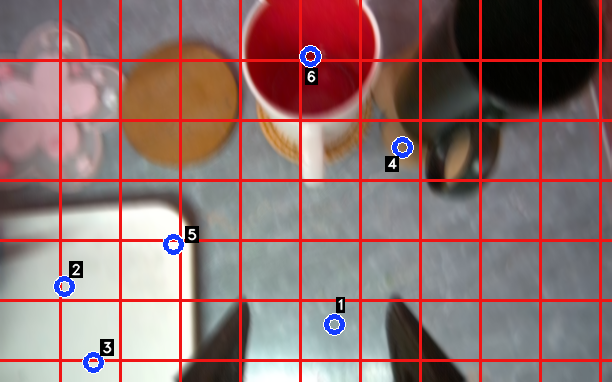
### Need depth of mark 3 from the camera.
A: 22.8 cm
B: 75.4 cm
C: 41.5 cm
A

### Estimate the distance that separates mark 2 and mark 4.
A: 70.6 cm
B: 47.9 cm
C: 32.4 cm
C

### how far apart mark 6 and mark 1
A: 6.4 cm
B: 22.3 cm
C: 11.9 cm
B

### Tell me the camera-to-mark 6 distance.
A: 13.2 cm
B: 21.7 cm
B

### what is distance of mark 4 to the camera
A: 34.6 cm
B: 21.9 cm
B

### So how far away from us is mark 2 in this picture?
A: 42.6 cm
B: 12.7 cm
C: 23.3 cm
C

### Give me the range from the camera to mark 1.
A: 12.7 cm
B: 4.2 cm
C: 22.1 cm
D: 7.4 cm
C

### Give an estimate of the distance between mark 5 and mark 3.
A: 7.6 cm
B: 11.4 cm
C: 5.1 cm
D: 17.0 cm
B

